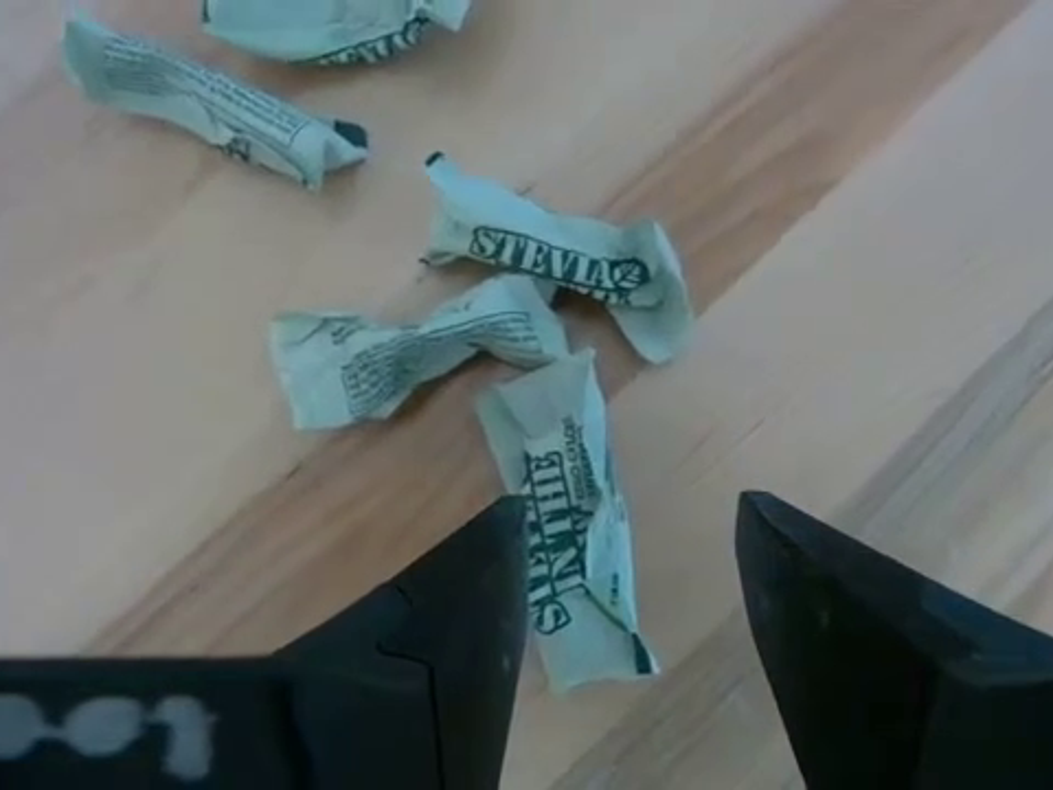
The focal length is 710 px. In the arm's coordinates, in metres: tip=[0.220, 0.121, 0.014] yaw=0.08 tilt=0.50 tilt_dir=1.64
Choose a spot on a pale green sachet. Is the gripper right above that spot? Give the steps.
Pale green sachet: pixel (134, 77)
Spot straight below the gripper: (631, 524)
Offset right in the image ~ -0.093 m
Offset up in the image ~ 0.083 m
Image right, in the arm's axes = (cos(yaw), sin(yaw)) = (cos(0.08), sin(0.08)) = (0.997, 0.080)
Image up, in the arm's axes = (-sin(yaw), cos(yaw)) = (-0.080, 0.997)
Move = offset right * image right + offset up * image up = -0.093 * (0.997, 0.080) + 0.083 * (-0.080, 0.997) = (-0.099, 0.075) m
Target = tip + move = (0.220, 0.121) + (-0.099, 0.075) = (0.121, 0.196) m
Distance to move = sqrt((-0.099)**2 + 0.075**2) = 0.124 m
Lined up (within 0.02 m)? 0.124 >= 0.02, so no
